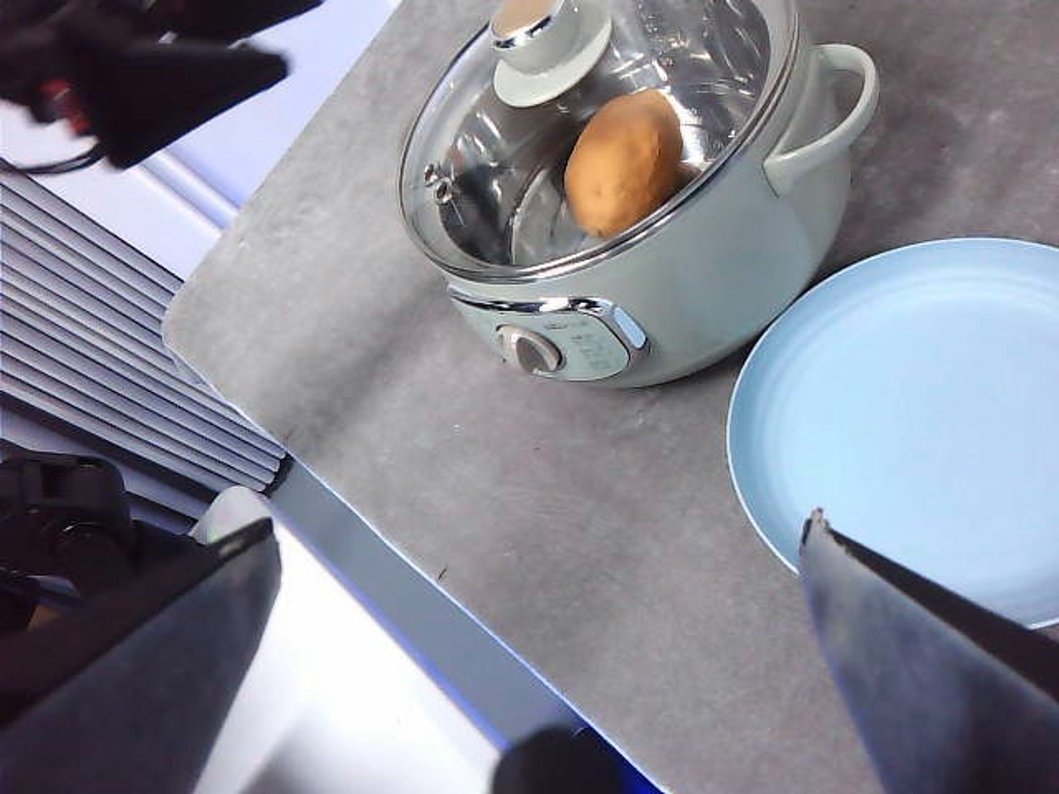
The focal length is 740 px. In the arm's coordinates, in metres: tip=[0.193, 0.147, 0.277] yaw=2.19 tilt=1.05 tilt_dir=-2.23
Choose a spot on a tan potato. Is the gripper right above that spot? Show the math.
Tan potato: pixel (622, 169)
Spot straight below the gripper: (806, 768)
Offset right in the image ≈ -0.026 m
Offset up in the image ≈ 0.297 m
Image right, in the arm's axes = (cos(yaw), sin(yaw)) = (cos(2.19), sin(2.19)) = (-0.580, 0.814)
Image up, in the arm's axes = (-sin(yaw), cos(yaw)) = (-0.814, -0.580)
Move = offset right × image right + offset up × image up = -0.026 × (-0.580, 0.814) + 0.297 × (-0.814, -0.580) = (-0.227, -0.193) m
Goal = tip + move = (0.193, 0.147) + (-0.227, -0.193) = (-0.034, -0.046) m
Length of the move = √((-0.227)² + (-0.193)²) = 0.298 m
Lined up (within 0.02 m)? 0.298 ≥ 0.02, so no
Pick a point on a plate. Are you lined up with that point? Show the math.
Plate: pixel (896, 404)
Spot straight below the gripper: (806, 768)
Offset right in the image ≈ 0.079 m
Offset up in the image ≈ 0.160 m
Image right, in the arm's axes = (cos(yaw), sin(yaw)) = (cos(2.19), sin(2.19)) = (-0.580, 0.814)
Image up, in the arm's axes = (-sin(yaw), cos(yaw)) = (-0.814, -0.580)
Move = offset right × image right + offset up × image up = 0.079 × (-0.580, 0.814) + 0.160 × (-0.814, -0.580) = (-0.176, -0.028) m
Goal = tip + move = (0.193, 0.147) + (-0.176, -0.028) = (0.017, 0.119) m
Length of the move = √((-0.176)² + (-0.028)²) = 0.178 m
Lined up (within 0.02 m)? 0.178 ≥ 0.02, so no
